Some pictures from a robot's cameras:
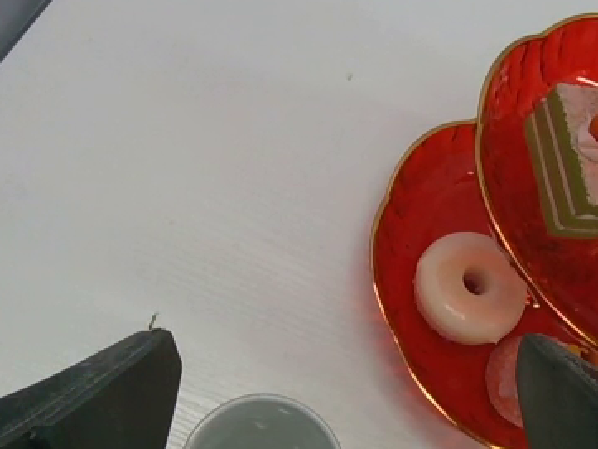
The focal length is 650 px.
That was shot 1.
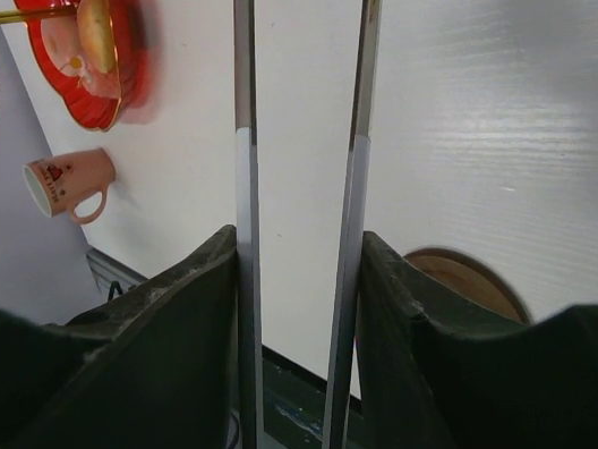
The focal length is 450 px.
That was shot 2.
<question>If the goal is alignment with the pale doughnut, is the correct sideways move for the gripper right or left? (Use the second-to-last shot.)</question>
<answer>Right</answer>
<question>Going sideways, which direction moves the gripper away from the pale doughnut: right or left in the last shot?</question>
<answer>Right</answer>
